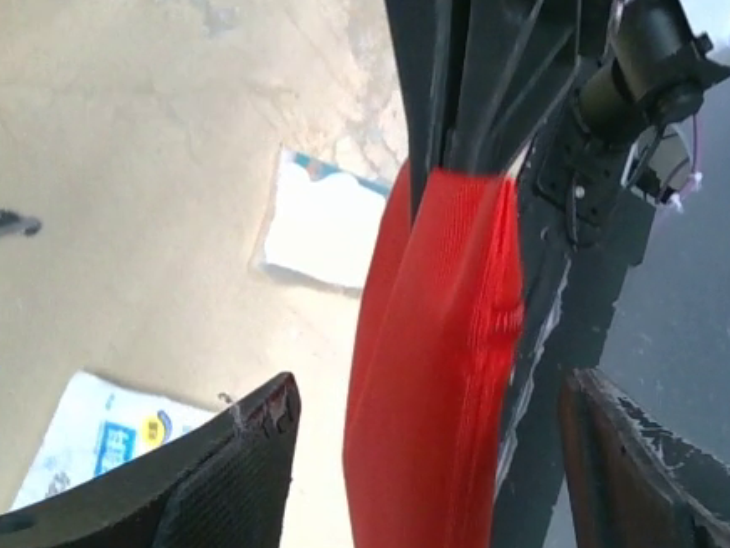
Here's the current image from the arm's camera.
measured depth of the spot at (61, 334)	437mm
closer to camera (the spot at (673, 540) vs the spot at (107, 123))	the spot at (673, 540)
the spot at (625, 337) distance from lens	543mm
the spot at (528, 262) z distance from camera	539mm
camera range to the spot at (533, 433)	495mm
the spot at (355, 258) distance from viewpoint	496mm
